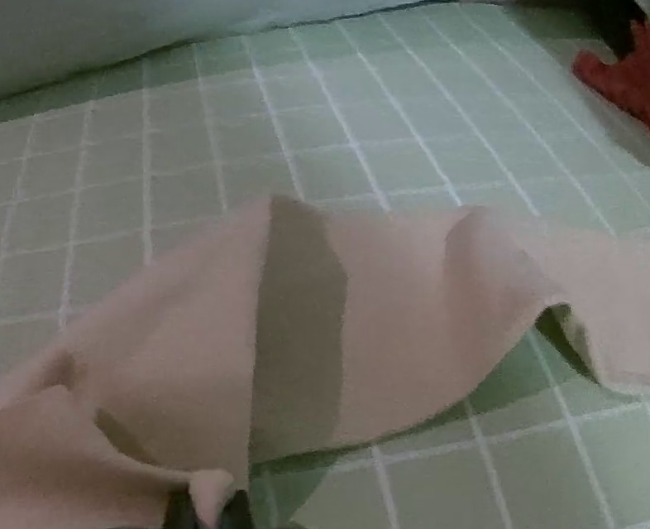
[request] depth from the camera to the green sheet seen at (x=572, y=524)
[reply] roughly 7.9 inches
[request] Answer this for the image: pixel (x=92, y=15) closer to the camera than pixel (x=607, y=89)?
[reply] yes
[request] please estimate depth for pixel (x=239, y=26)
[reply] roughly 16.8 inches
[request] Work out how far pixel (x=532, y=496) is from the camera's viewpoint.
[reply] roughly 8.3 inches
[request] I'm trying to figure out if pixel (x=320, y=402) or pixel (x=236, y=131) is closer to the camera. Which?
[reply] pixel (x=320, y=402)
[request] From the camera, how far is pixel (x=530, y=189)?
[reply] roughly 13.5 inches
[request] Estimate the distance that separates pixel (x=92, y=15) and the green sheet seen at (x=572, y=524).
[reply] roughly 15.3 inches
